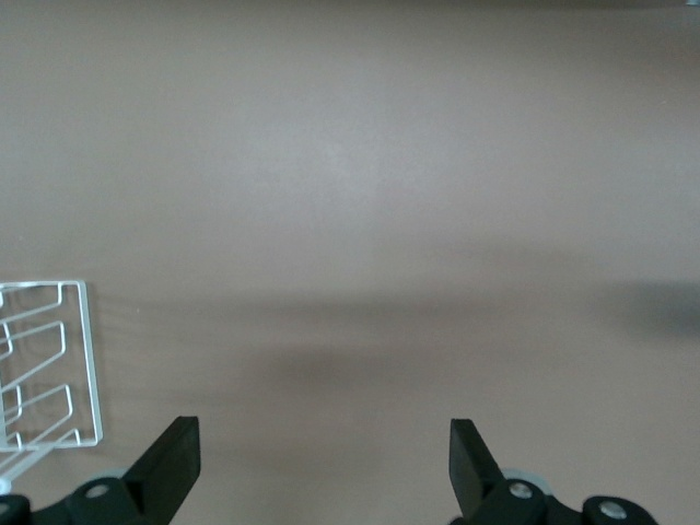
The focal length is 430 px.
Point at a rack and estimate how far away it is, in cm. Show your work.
Location: (49, 365)
Opposite edges: (51, 281), (51, 451)
Size in pixels = 451 - 281 = 170 px
True size: about 23.6 cm
Distance from the camera = focal length * true size / size in pixels = 430 * 23.6 / 170 = 59.7 cm
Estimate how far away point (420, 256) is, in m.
0.57
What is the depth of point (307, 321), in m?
0.57
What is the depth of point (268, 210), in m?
0.56
